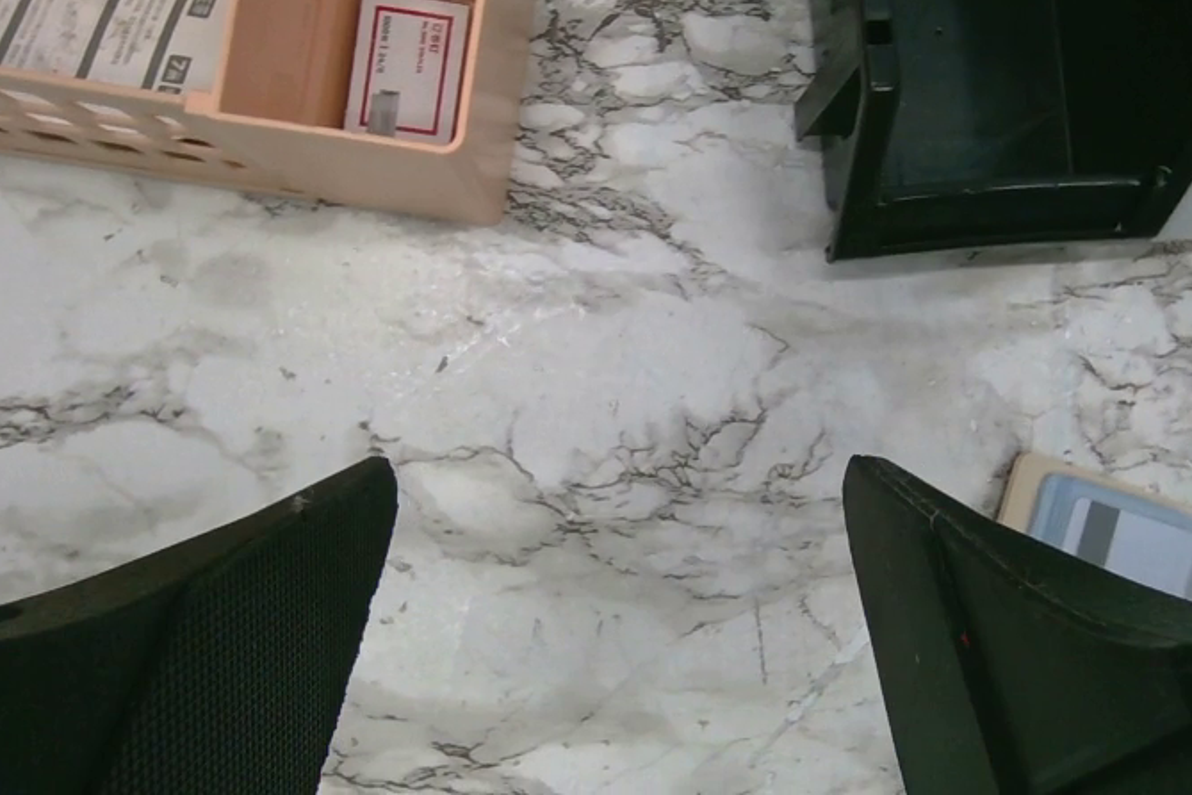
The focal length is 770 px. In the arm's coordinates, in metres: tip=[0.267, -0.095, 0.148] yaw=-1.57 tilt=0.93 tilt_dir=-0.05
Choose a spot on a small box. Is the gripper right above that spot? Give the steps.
Small box: at (401, 65)
Where the gripper would land: (608, 446)
Gap right in the picture ≈ -0.072 m
Gap up in the picture ≈ 0.133 m
Picture right, in the arm's axes = (cos(yaw), sin(yaw)) = (cos(-1.57), sin(-1.57)) = (0.001, -1.000)
Picture up, in the arm's axes = (-sin(yaw), cos(yaw)) = (1.000, 0.001)
Move = gap right · picture right + gap up · picture up = -0.072 · (0.001, -1.000) + 0.133 · (1.000, 0.001) = (0.133, 0.072) m
Goal = tip + move = (0.267, -0.095) + (0.133, 0.072) = (0.400, -0.023) m
Length of the move = √(0.133² + 0.072²) = 0.151 m
Lined up (within 0.02 m)? 0.151 ≥ 0.02, so no
